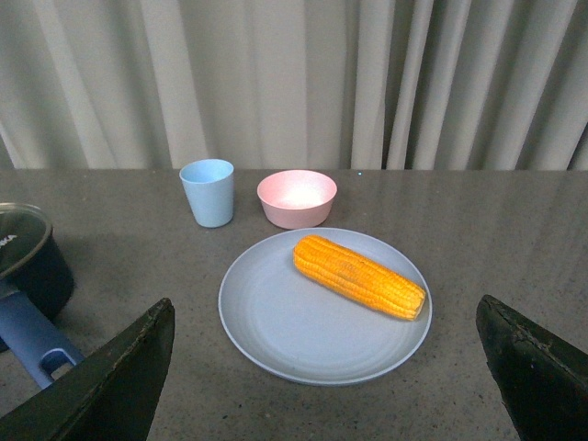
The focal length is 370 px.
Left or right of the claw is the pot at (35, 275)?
Left
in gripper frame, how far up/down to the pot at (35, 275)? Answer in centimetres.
16.3 cm down
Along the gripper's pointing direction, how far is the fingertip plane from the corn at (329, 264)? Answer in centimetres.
25.5 cm
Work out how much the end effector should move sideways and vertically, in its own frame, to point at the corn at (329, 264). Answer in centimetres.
3.0 cm to the right, 17.2 cm down
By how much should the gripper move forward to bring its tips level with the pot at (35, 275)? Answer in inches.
8.7 in
